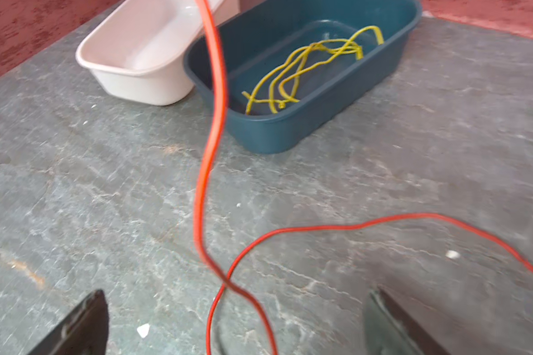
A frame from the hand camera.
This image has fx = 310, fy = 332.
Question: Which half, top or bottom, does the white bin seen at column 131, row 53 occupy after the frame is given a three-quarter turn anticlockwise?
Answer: top

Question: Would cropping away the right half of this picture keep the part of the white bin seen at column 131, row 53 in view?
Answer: yes

